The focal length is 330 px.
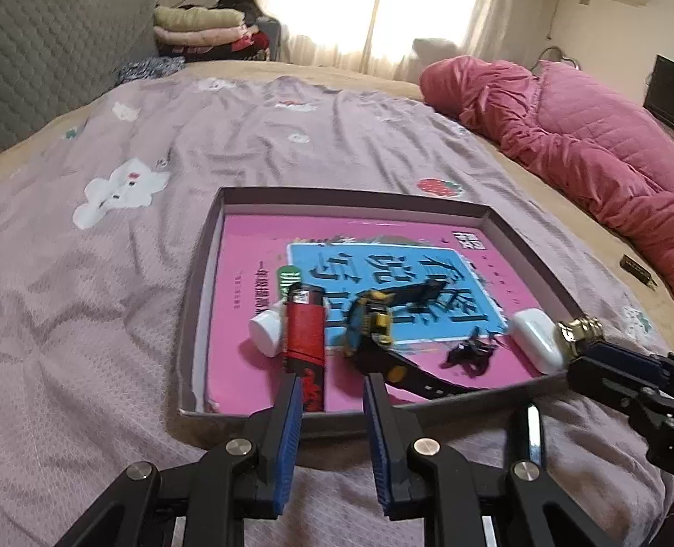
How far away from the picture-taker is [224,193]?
0.965 ft

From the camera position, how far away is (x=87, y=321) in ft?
0.612

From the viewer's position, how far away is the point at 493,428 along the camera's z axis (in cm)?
18.1

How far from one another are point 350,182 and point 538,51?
3.454 metres

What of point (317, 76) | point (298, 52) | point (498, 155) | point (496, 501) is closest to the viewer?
point (496, 501)

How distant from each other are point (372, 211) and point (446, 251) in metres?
0.086

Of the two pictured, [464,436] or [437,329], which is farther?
[437,329]

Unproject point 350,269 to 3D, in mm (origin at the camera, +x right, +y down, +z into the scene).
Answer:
(11, -3, 269)

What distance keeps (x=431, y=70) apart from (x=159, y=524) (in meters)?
1.297

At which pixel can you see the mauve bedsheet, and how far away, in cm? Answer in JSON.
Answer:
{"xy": [69, 299], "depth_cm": 19.1}

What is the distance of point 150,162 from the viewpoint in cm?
37.5

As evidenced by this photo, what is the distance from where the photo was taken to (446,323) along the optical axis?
23.7 cm

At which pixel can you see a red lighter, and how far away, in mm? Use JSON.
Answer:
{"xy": [305, 336], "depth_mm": 171}

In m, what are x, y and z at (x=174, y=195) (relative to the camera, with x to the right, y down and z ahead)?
(-0.174, -0.087, 0.319)

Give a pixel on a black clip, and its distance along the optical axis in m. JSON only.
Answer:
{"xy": [472, 353], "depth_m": 0.202}

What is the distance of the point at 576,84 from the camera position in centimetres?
71.2

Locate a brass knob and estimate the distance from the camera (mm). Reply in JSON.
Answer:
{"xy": [580, 331], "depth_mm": 196}

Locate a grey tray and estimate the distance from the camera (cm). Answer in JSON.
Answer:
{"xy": [356, 199], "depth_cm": 32.7}

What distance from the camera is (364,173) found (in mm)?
439

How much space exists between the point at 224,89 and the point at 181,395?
30.87 inches

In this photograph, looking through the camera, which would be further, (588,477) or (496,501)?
(588,477)

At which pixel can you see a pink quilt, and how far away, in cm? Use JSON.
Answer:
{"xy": [582, 153], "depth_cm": 61.2}

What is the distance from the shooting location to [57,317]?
178 millimetres
